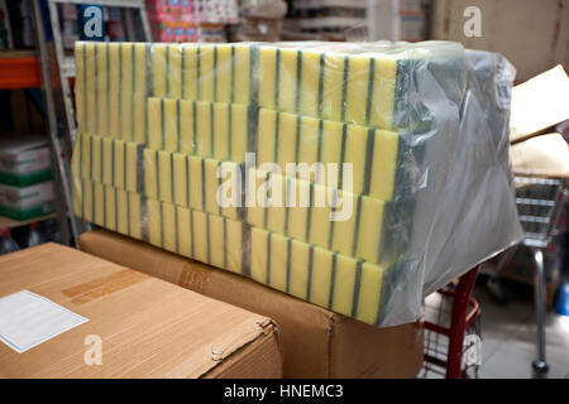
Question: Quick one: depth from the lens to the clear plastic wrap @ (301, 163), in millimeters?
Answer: 843 millimeters.

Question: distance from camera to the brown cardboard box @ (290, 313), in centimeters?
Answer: 90.0 centimeters.

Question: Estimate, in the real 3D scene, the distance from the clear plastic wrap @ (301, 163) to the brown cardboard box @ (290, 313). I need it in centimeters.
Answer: 18.2 centimeters or so.

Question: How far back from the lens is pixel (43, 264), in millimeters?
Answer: Around 956 millimeters.

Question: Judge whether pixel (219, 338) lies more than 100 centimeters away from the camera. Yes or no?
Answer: No.

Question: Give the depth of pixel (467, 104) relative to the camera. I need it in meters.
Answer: The depth is 0.874 meters.

